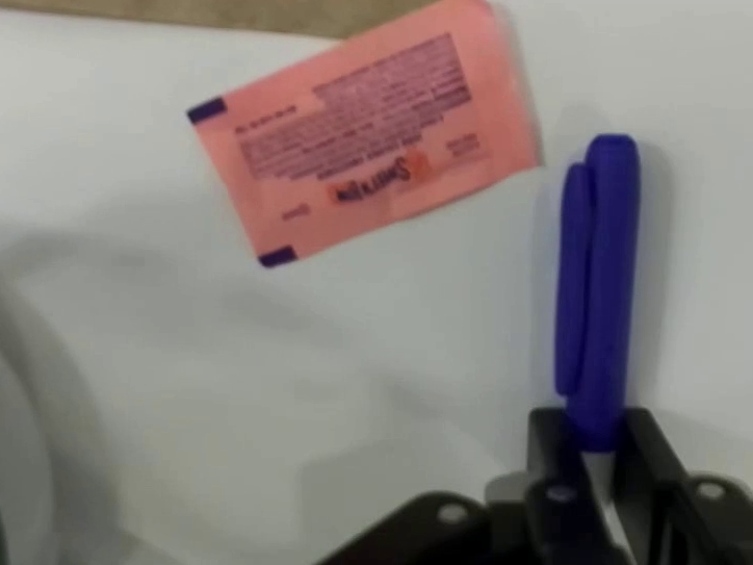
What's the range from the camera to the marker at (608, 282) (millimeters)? approx. 146 millimeters
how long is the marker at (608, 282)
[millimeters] approx. 64 millimeters
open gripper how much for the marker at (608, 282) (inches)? approx. 0.6 inches
